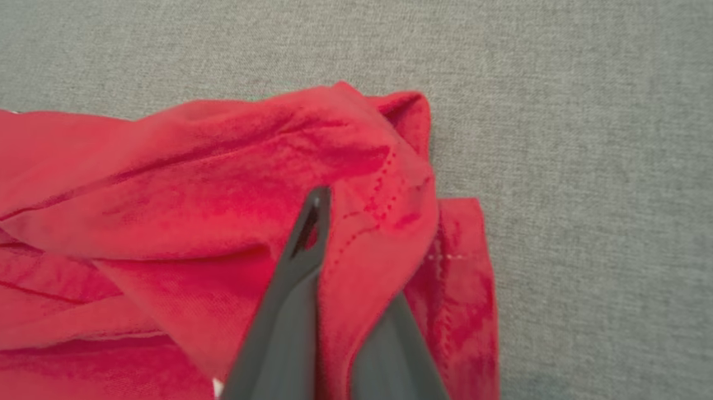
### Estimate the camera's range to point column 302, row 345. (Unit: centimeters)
6.5 centimeters.

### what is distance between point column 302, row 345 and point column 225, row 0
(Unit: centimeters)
19.5 centimeters.

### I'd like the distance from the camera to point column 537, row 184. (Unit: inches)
5.6 inches.

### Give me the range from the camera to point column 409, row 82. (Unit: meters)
0.163 meters.

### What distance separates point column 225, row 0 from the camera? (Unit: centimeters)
20.0 centimeters.

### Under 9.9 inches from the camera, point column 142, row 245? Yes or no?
Yes.

